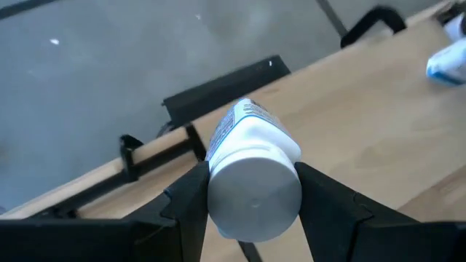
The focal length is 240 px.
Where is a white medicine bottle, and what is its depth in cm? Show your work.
Position in the image: (250, 167)
Edge pixels: (209, 171), (295, 169)
Apparent size = √((295 − 209)² + (171 − 169)²) = 86 px
Physical size ≈ 3.3 cm
Depth = focal length × physical size ÷ apparent size = 240 × 3.3 ÷ 86 = 9.2 cm
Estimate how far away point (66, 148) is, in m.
1.229
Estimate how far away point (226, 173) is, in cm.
8.8
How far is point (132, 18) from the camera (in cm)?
140.0
